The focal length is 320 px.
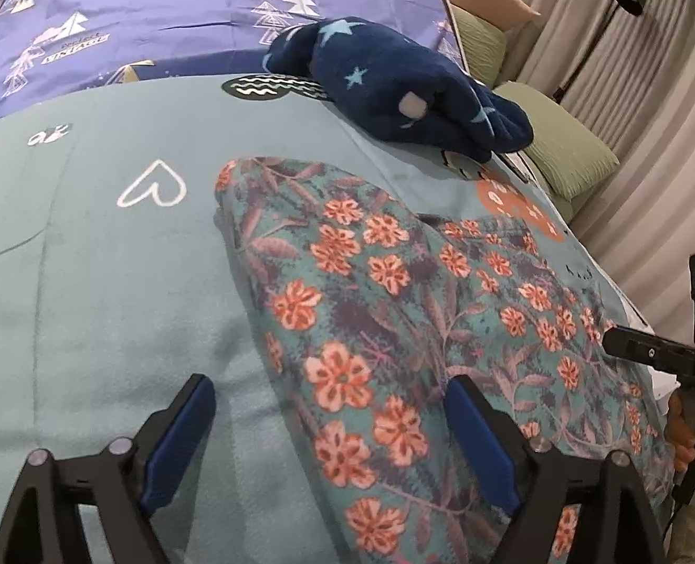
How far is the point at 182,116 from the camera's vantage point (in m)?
0.218

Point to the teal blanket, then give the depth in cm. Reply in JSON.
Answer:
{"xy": [80, 288], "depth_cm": 10.7}

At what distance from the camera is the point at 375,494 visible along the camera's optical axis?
2.88 inches

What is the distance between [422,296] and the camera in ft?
0.419

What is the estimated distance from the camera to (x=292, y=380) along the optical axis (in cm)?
9.7

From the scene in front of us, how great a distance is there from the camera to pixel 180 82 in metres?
0.267

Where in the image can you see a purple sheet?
(159, 21)

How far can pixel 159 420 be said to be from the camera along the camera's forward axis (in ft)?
0.242

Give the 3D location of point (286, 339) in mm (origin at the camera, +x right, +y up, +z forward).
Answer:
(-20, -18, 100)

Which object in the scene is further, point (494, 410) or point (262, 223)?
point (262, 223)

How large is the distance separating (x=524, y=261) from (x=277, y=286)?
15.2 centimetres

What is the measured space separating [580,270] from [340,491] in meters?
0.326

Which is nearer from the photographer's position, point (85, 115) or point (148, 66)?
point (85, 115)

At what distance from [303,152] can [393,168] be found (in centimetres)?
7.5

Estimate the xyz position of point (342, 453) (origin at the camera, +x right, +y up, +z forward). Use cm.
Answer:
(-0.1, -4.8, 8.0)

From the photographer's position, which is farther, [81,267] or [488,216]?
[488,216]

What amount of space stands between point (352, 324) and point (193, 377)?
5.7 cm

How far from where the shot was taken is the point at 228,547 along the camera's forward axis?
0.069 meters

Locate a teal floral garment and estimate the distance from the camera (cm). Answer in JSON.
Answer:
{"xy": [395, 320], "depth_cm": 10.6}

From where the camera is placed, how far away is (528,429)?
10.7cm
